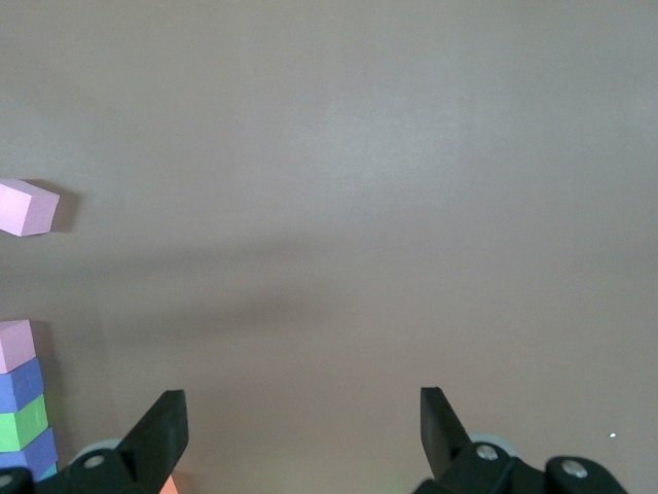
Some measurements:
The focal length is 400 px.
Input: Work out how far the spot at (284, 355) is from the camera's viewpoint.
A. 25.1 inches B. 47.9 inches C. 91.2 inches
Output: A. 25.1 inches
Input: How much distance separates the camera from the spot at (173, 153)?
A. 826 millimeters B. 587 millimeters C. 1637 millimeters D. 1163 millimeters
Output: B. 587 millimeters
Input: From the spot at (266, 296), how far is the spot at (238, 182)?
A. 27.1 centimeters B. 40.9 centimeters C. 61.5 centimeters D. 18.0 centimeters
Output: D. 18.0 centimeters
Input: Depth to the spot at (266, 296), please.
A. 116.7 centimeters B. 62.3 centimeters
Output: B. 62.3 centimeters
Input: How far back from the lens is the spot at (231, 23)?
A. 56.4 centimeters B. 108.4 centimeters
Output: A. 56.4 centimeters
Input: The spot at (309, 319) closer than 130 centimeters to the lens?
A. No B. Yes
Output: B. Yes
